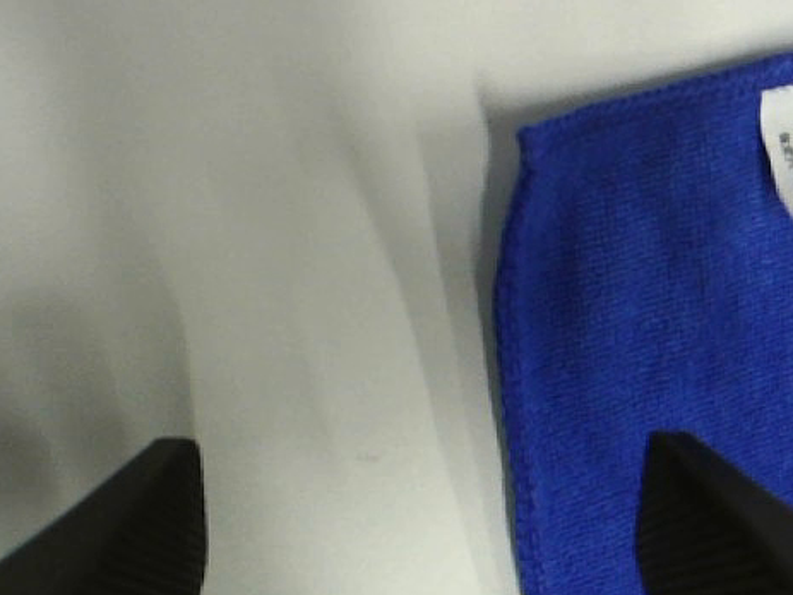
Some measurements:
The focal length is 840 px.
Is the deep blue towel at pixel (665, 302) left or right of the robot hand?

right

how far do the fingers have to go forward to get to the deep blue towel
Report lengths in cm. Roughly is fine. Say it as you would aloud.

five centimetres

